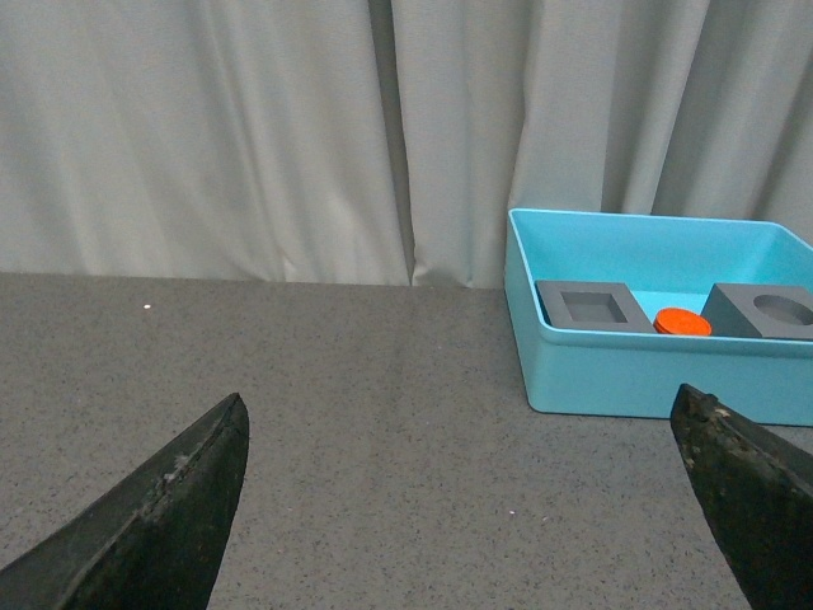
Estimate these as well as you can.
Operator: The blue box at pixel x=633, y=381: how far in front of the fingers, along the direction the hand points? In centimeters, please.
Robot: 26.9 cm or so.
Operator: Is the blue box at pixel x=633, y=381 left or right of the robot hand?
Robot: Should be right.
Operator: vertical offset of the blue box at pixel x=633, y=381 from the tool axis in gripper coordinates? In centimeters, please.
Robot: It's 20.3 cm down in the gripper's frame.
